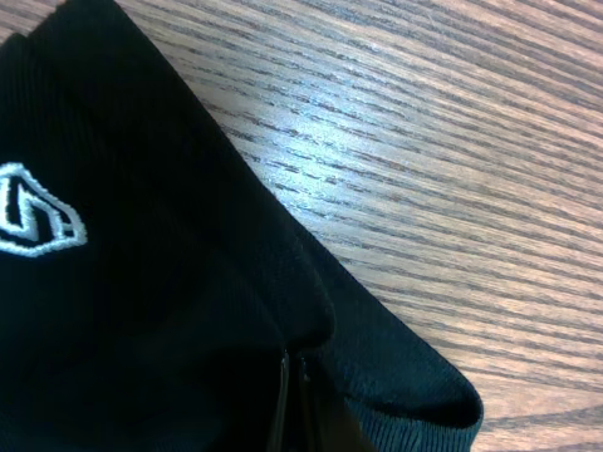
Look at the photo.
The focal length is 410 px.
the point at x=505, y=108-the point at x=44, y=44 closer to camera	the point at x=44, y=44
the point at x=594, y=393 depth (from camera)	0.13m
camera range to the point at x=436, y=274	0.11m
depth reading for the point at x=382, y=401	0.11m
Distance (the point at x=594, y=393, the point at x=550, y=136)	0.08m
